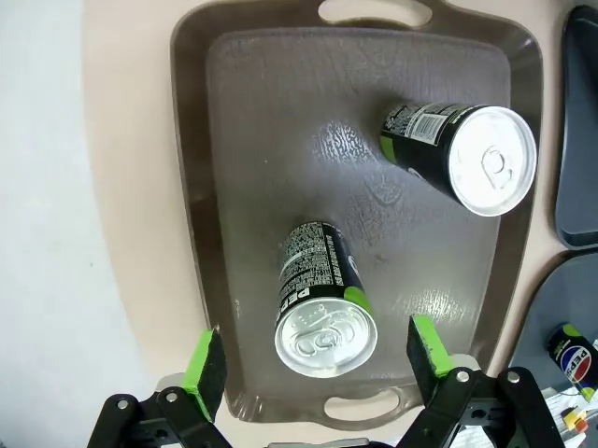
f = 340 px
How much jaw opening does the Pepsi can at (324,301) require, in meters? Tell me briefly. About 0.048 m across.
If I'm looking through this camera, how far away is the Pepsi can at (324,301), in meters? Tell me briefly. The depth is 0.155 m.
